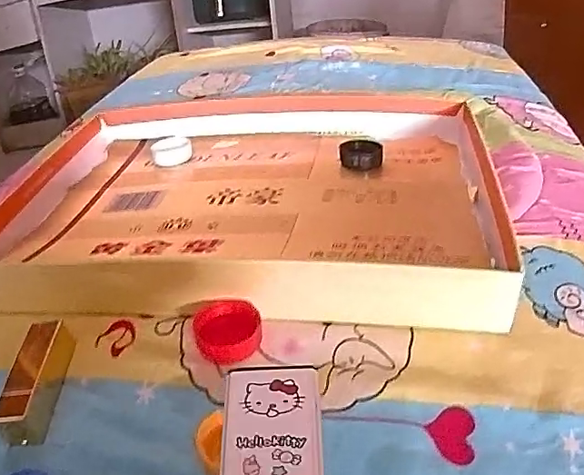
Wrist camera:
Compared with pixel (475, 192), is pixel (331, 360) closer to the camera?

yes

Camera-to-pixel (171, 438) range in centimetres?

20.2

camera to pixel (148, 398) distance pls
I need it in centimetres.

22.1

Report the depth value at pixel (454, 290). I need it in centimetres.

23.1

